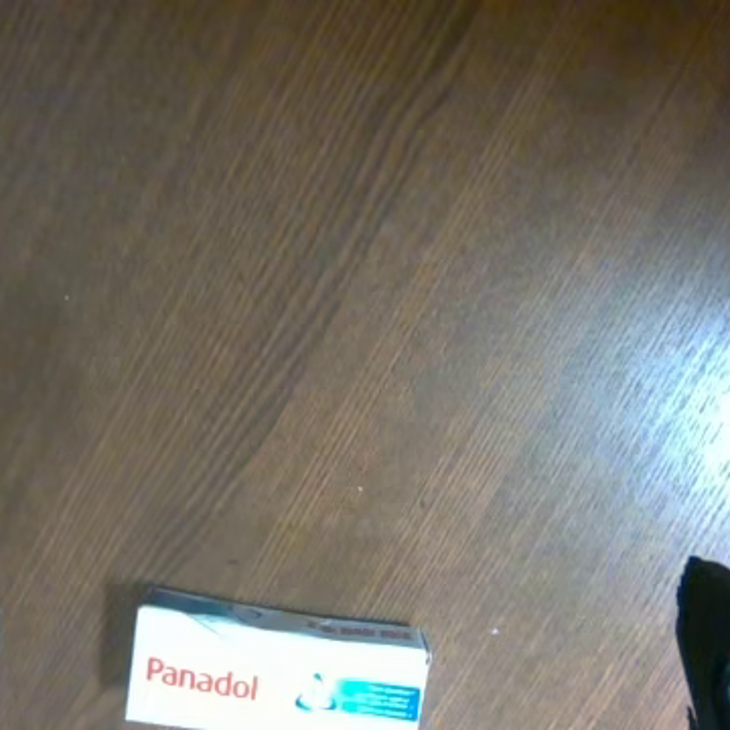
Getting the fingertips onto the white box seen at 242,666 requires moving 2.9 cm left, 15.2 cm down and 12.0 cm forward.
